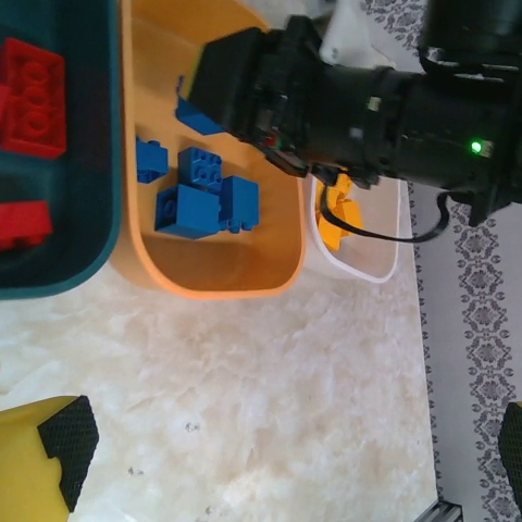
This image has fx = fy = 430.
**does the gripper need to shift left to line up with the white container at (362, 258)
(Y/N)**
N

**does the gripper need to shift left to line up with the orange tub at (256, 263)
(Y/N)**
Y

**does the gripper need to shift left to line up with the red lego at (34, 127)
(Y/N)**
Y

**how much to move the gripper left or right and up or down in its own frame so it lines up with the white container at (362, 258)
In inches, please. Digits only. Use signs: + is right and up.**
3.1, -5.9

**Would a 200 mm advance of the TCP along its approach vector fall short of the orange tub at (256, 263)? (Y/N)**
Y

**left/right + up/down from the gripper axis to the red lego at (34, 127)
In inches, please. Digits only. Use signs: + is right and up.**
-6.4, 1.3

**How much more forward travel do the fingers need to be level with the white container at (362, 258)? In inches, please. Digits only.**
15.9

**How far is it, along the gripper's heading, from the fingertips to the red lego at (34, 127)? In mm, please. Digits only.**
202

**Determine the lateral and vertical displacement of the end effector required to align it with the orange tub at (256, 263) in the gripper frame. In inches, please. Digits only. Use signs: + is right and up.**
-1.5, -3.9

